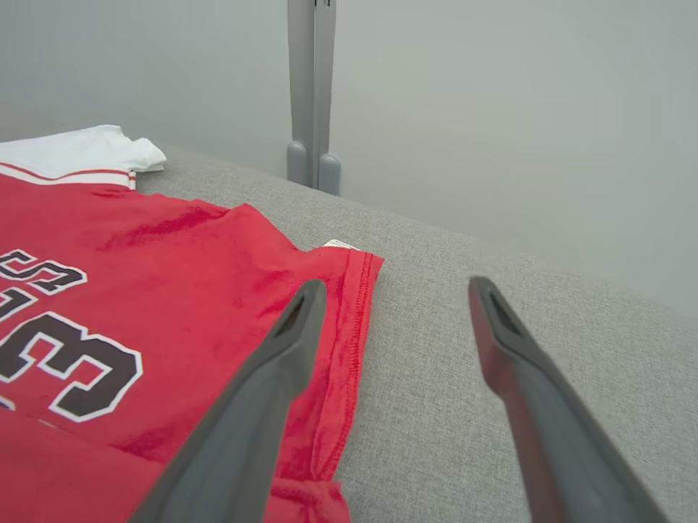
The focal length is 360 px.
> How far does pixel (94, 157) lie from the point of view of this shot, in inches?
14.1 in
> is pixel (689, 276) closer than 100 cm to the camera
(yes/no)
Yes
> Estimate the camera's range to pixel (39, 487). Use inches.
5.9 in
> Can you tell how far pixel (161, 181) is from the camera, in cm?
34.6 cm
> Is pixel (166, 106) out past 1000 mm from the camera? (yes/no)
No
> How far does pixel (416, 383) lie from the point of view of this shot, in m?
0.224 m
